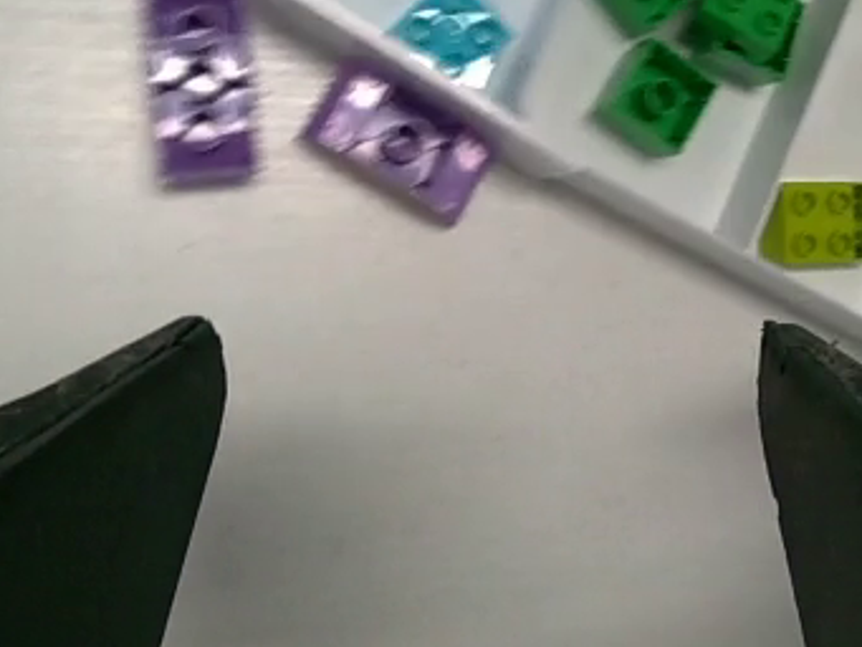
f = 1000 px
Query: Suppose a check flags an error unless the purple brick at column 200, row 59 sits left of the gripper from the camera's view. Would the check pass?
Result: yes
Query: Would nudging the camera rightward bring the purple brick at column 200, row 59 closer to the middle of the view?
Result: no
